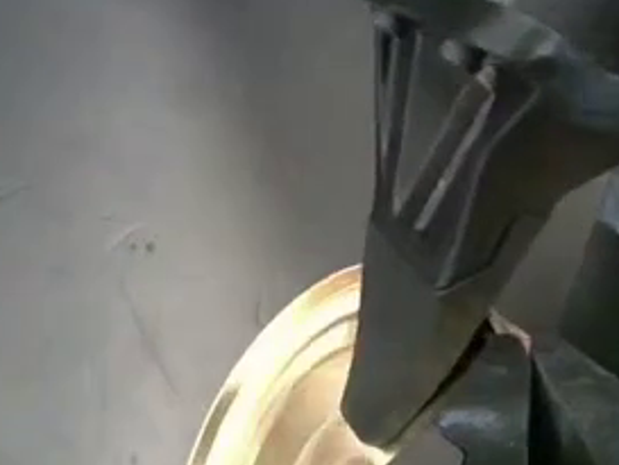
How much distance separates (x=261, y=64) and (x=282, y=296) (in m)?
0.091

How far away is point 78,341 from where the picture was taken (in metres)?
0.209

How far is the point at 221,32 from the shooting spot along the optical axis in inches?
10.64

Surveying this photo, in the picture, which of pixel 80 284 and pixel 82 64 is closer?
pixel 80 284

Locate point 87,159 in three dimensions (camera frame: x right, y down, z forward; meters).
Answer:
(-0.067, -0.022, 0.242)

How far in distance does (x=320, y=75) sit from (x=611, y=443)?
0.206 m

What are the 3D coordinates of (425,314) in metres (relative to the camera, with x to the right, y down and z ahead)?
(0.018, 0.013, 0.113)

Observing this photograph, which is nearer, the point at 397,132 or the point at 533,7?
the point at 533,7

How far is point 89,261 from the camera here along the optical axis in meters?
0.222

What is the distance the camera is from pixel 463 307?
11.2cm

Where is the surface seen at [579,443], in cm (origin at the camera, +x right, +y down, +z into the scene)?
(2.6, 2.1, 6.8)

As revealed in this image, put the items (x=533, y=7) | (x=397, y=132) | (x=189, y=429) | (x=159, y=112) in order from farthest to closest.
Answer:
(x=159, y=112), (x=189, y=429), (x=397, y=132), (x=533, y=7)

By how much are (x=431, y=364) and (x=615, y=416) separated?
0.045 m

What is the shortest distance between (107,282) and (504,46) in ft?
0.510

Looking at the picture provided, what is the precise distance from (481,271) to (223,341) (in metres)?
0.110

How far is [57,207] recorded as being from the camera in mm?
233

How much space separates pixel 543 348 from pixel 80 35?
0.223m

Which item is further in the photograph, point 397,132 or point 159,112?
point 159,112

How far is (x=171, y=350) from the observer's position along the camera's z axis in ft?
0.674

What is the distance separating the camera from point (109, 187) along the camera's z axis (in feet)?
0.775

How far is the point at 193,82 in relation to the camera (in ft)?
0.845

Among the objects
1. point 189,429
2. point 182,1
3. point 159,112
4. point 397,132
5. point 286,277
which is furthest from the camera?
point 182,1

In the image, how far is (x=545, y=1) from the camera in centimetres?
9.0
